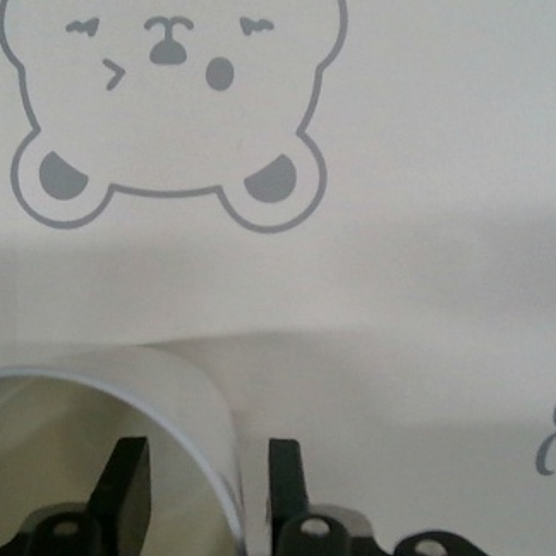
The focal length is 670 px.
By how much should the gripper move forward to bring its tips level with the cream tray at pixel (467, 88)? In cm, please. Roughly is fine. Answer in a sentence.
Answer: Along the tool axis, the cream tray at pixel (467, 88) sits beyond the tool tip by 3 centimeters.
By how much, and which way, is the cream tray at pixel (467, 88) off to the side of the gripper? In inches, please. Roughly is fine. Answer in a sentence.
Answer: With respect to the gripper tips, the lateral displacement of the cream tray at pixel (467, 88) is 3 inches to the right.
